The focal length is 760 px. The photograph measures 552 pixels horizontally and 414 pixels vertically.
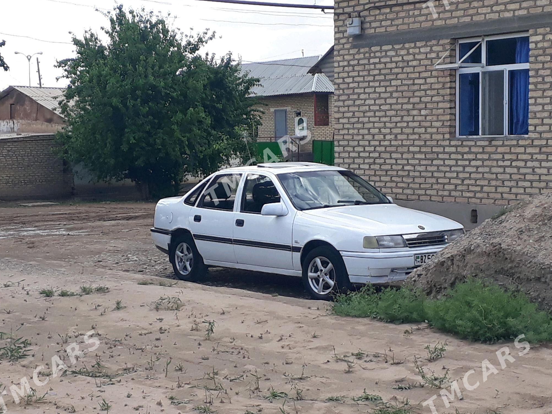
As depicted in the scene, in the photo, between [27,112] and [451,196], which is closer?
[451,196]

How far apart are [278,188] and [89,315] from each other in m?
2.84

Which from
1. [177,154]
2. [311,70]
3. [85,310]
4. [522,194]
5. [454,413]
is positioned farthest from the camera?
[311,70]

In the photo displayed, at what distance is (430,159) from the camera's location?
41.4 feet

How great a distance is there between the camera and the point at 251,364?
5599 mm

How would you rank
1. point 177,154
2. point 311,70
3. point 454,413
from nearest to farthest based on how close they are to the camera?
point 454,413 < point 177,154 < point 311,70

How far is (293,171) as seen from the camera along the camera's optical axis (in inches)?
372

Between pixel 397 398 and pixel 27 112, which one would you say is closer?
pixel 397 398

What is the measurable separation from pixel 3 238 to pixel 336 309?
10531mm

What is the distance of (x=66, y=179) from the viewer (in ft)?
93.1

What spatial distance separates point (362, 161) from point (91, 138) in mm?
13772

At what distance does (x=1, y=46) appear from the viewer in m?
18.2

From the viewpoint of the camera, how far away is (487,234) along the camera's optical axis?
7354 mm

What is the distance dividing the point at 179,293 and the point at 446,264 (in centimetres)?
289

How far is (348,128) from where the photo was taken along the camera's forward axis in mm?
13582

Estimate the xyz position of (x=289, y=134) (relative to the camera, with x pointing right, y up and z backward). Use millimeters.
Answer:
(772, 4236, -44540)

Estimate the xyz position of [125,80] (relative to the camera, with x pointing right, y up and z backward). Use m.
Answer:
(-4.84, 4.06, -24.41)

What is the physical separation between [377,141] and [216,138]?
13905mm

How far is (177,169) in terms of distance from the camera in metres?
26.7

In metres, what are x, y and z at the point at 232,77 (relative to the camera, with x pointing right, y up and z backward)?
(-1.60, 4.75, -27.82)

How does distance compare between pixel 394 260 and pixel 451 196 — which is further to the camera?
pixel 451 196

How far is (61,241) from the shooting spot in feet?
48.5

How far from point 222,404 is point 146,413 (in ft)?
1.56
